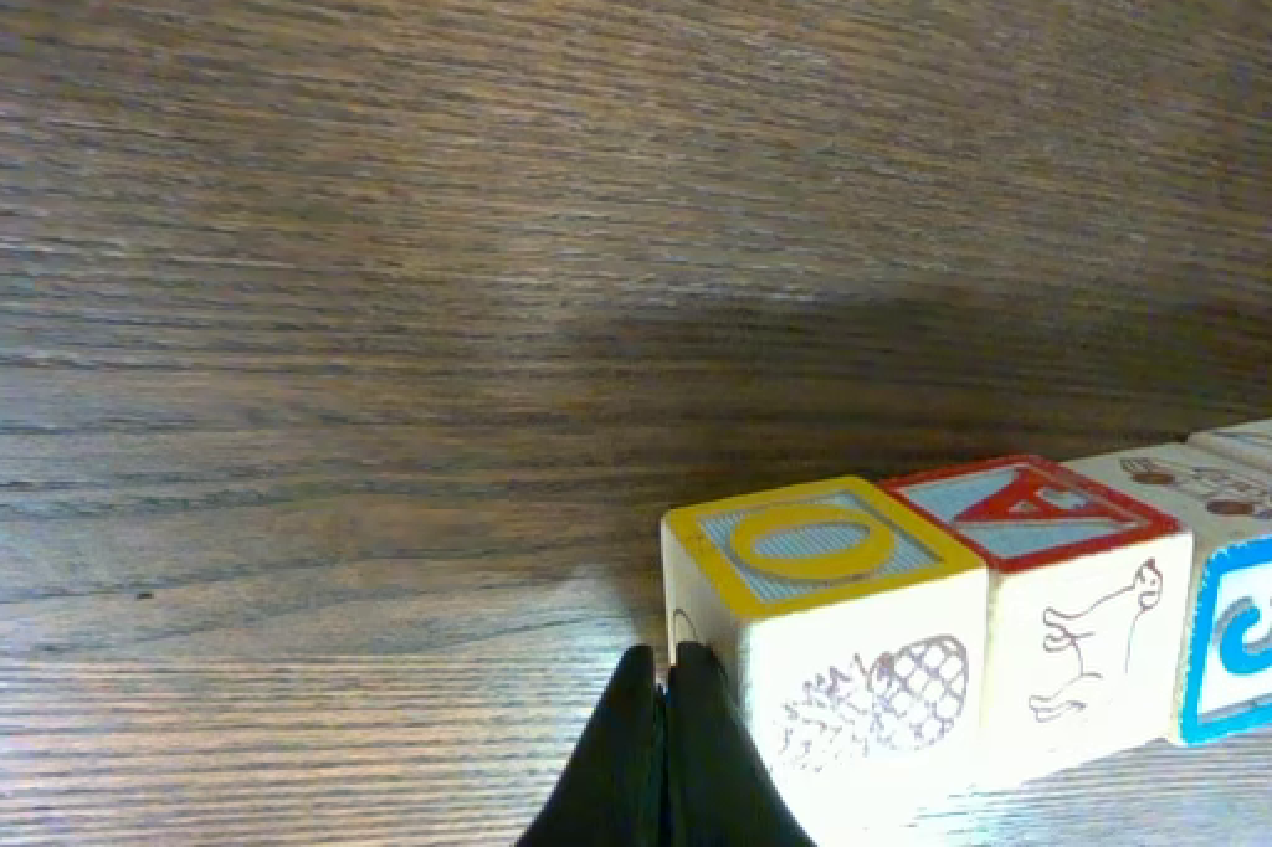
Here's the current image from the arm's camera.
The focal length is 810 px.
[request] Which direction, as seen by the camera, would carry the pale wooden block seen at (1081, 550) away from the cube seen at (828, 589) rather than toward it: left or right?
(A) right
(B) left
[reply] A
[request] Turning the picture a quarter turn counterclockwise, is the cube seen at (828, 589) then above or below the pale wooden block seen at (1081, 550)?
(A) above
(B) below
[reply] B
